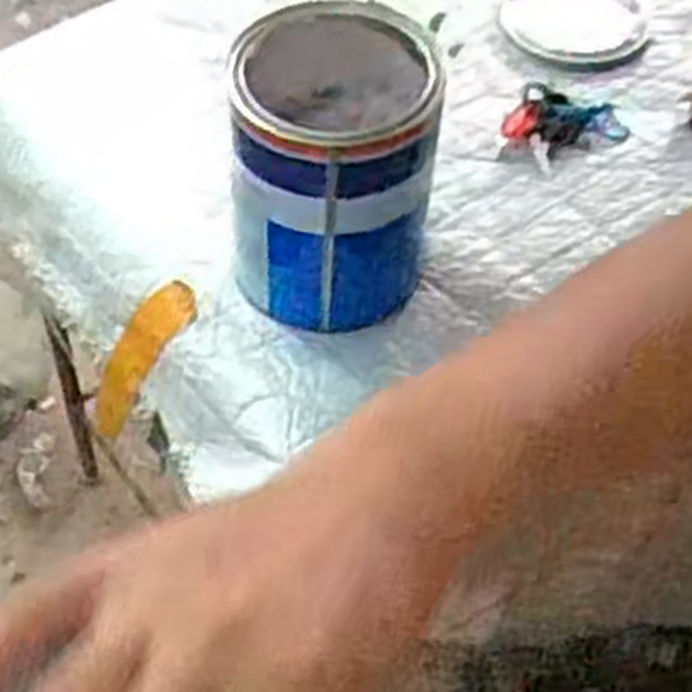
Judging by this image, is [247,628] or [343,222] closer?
[247,628]

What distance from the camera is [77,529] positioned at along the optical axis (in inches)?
70.30

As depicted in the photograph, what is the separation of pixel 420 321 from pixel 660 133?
0.359 metres

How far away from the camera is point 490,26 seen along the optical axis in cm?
134.2

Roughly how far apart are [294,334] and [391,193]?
162 millimetres

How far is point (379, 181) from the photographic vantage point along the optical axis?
3.001 ft

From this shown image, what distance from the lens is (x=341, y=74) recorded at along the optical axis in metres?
1.014

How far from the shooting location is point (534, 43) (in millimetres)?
1337

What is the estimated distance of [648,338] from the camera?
45.1 centimetres

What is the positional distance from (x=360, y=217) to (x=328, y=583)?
637mm

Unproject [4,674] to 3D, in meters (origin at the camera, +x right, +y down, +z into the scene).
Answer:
(-0.096, 0.092, 0.315)

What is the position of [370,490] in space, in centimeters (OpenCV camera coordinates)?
(0.7, 4.2, 34.1)

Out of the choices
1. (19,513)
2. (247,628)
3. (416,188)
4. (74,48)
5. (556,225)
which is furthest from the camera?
(19,513)

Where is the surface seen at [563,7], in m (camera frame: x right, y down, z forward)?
(0.232, -0.362, 1.362)

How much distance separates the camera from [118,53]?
126.9cm

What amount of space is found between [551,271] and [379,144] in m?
0.263

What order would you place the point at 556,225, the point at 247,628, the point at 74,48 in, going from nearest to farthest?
the point at 247,628
the point at 556,225
the point at 74,48

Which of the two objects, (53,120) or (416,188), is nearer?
(416,188)

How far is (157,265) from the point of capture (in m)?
1.081

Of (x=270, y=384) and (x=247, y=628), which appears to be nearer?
(x=247, y=628)

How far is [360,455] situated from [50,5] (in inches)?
105.03

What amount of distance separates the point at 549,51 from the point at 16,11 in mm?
1785

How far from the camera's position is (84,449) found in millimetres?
1842
